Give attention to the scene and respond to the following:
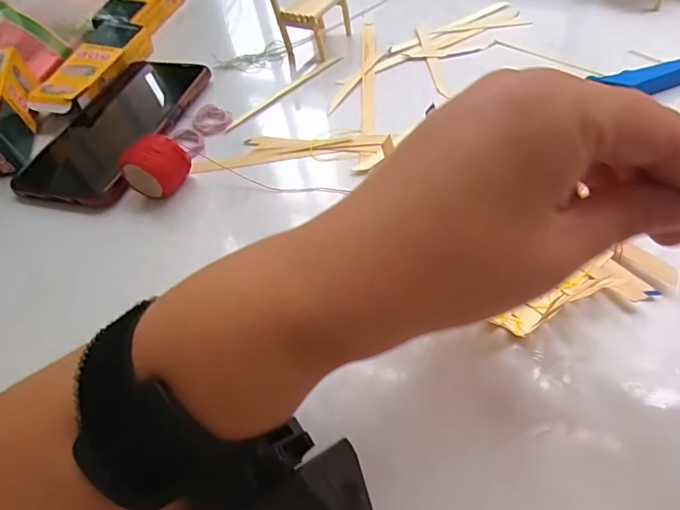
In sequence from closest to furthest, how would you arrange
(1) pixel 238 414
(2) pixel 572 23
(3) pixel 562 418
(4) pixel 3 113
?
1. (1) pixel 238 414
2. (3) pixel 562 418
3. (4) pixel 3 113
4. (2) pixel 572 23

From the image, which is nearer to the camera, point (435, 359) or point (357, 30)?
point (435, 359)

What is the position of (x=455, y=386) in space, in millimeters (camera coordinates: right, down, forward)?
(60, 67, 215)

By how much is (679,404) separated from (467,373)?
4.17 inches

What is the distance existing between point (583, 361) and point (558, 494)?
7.1 centimetres

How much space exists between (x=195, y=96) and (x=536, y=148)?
350mm

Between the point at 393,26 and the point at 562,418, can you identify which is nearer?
the point at 562,418

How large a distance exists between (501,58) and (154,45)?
332 millimetres

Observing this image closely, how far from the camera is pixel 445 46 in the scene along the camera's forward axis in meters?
0.418

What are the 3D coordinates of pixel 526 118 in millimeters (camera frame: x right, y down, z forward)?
(49, -35, 112)

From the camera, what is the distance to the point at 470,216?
11.4cm

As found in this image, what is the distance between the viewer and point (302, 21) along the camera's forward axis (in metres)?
0.412

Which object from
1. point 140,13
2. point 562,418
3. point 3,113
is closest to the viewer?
point 562,418

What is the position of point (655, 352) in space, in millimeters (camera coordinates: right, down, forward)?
(169, 52, 212)

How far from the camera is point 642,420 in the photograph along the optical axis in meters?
0.190

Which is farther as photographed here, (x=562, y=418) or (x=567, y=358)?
(x=567, y=358)

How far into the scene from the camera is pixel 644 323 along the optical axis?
22.2 cm

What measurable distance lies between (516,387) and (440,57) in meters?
0.313

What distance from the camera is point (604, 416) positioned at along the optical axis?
19.4 centimetres

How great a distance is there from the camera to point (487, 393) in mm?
211

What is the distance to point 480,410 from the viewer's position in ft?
0.678

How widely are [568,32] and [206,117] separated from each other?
0.328m

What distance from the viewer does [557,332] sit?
0.741 feet
